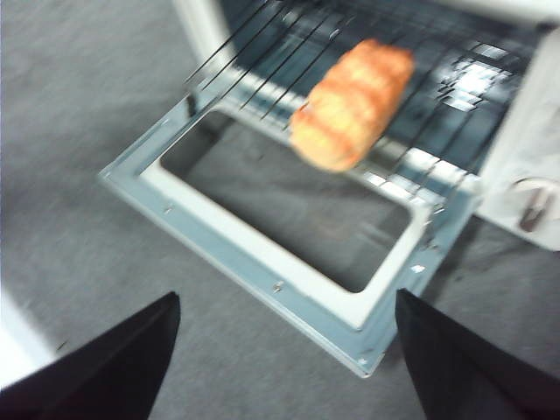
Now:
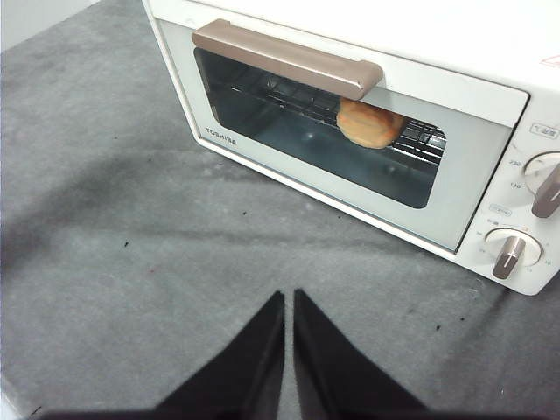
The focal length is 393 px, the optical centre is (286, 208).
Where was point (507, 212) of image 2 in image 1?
[536, 161]
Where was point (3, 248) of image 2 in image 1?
[24, 192]
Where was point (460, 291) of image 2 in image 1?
[479, 242]
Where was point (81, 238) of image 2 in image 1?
[99, 182]
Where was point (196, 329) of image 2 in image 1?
[213, 273]
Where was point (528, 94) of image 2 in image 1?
out of view
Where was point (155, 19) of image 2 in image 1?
out of view
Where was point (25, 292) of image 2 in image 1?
[48, 235]
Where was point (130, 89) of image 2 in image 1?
[142, 27]
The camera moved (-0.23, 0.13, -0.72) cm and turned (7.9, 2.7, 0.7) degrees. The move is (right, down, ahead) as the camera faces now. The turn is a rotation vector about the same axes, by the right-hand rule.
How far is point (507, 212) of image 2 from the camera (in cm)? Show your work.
Match in image 1: (536, 161)
Lens distortion: small
Without the rotation = (536, 161) rotated by (-7.9, -2.7, -0.7) degrees = (509, 213)
Shift in x = 509 - 507 = 2 px, too small to triangulate
Depth ≈ 25.7 cm
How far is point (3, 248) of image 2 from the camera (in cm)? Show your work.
Match in image 1: (24, 192)
Lens distortion: small
Without the rotation = (24, 192) rotated by (-7.9, -2.7, -0.7) degrees = (-5, 250)
Shift in x = -5 - 3 = -8 px, too small to triangulate
Depth ≈ 41.0 cm
